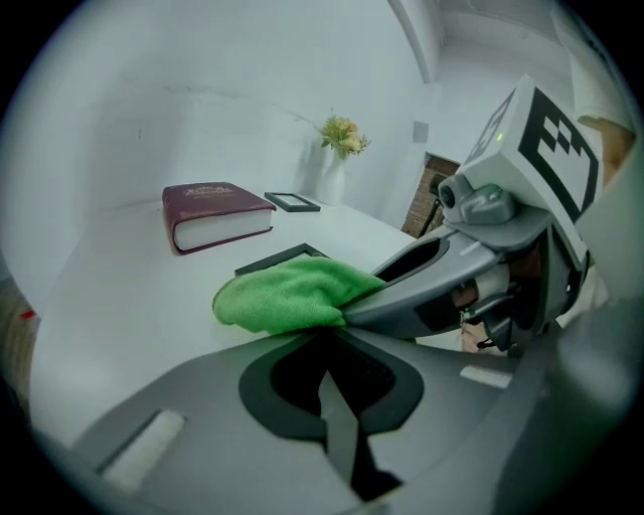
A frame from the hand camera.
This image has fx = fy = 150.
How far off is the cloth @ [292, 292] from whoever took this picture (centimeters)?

9.0 centimeters

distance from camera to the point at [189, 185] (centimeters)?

25.3 centimeters

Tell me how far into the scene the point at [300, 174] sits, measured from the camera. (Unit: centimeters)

55.9 centimeters

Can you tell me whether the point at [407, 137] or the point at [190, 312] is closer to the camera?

The point at [190, 312]

